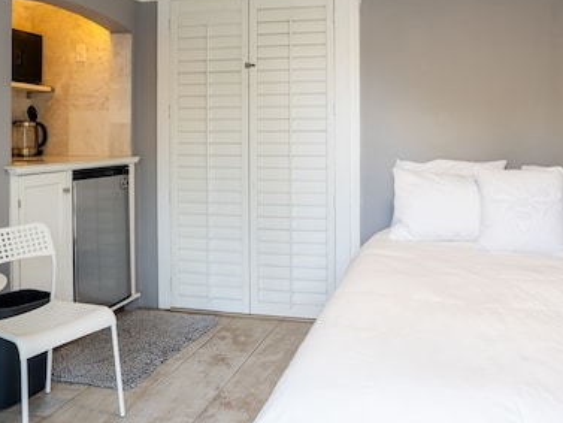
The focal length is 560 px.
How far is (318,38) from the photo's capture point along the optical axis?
11.3 feet

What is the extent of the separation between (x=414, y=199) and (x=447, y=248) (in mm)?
363

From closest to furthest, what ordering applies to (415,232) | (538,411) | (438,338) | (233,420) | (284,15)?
(538,411) < (438,338) < (233,420) < (415,232) < (284,15)

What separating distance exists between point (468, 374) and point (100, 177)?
8.64 ft

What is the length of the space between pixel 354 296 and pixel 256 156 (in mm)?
1919

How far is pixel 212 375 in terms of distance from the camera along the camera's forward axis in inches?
110

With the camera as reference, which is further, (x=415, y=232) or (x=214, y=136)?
(x=214, y=136)

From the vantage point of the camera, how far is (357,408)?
1.21 meters

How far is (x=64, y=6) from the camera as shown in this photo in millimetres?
3053

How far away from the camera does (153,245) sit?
3.85m

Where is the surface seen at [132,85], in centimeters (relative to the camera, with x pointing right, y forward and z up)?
(-102, 370, 86)

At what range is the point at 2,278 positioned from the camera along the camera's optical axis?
1987 mm

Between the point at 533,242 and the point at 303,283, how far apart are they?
60.2 inches

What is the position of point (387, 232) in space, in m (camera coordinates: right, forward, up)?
(0.58, 3.10, -0.11)

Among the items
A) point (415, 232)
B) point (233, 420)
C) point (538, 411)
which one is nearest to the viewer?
point (538, 411)

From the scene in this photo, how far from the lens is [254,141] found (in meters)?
3.61

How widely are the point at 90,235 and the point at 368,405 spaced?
2.48 metres

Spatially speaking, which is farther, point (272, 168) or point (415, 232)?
point (272, 168)

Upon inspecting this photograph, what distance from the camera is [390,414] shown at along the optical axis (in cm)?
119

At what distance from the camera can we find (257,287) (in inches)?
147

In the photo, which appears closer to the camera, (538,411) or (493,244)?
(538,411)

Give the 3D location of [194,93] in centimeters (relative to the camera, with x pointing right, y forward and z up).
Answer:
(-58, 367, 79)

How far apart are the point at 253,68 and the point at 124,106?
923 millimetres
